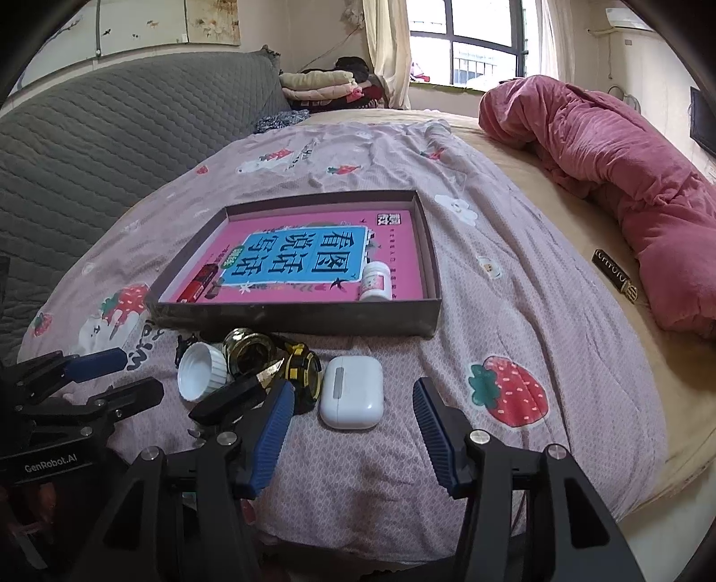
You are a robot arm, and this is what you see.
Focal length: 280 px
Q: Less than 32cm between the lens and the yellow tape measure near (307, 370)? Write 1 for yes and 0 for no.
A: 1
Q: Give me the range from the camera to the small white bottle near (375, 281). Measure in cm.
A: 22.3cm
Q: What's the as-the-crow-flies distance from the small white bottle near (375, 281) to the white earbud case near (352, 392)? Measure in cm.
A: 9.1cm
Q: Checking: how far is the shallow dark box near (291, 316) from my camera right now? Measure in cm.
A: 22.1cm
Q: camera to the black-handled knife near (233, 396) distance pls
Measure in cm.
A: 17.9cm
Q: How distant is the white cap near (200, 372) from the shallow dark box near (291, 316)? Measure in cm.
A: 9.3cm
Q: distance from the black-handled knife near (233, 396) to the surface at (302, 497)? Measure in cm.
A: 8.6cm
